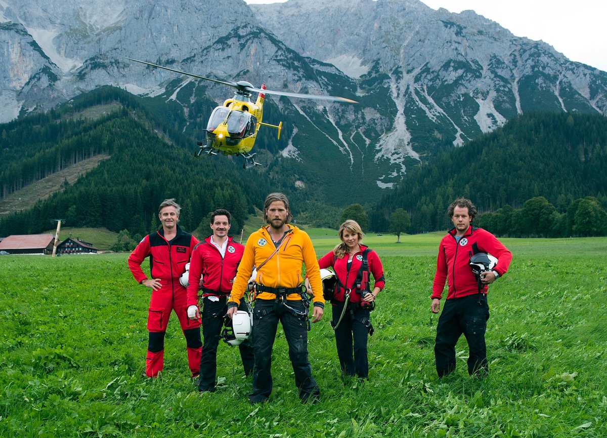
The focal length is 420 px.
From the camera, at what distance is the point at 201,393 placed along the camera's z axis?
20.2 feet

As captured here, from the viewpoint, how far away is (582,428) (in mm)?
4703

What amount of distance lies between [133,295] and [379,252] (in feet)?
102

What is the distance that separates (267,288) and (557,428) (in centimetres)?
382

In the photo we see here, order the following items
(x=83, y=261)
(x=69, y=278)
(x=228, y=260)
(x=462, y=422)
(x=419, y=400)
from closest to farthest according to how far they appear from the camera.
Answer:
(x=462, y=422), (x=419, y=400), (x=228, y=260), (x=69, y=278), (x=83, y=261)

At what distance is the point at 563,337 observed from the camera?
355 inches

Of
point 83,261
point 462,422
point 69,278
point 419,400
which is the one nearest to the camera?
point 462,422

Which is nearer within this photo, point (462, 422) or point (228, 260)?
point (462, 422)

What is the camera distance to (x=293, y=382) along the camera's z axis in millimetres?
6785

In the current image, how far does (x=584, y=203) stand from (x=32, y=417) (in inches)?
3571

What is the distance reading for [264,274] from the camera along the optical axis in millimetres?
5953

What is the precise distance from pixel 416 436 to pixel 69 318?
33.0ft

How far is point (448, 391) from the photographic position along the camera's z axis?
582cm

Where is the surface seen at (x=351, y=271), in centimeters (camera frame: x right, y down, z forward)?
(79, 85, 679)

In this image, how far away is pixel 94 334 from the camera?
368 inches

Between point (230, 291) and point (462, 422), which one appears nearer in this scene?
point (462, 422)

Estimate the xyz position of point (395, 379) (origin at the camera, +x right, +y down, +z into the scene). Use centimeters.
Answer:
(143, 250, 647)

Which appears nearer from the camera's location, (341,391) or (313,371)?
(341,391)

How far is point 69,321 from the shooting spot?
425 inches

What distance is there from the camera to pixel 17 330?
9.41 metres

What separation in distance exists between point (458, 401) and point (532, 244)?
52521mm

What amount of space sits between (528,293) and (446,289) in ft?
10.1

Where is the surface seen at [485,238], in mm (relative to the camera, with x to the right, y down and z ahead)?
(2765, 292, 6320)
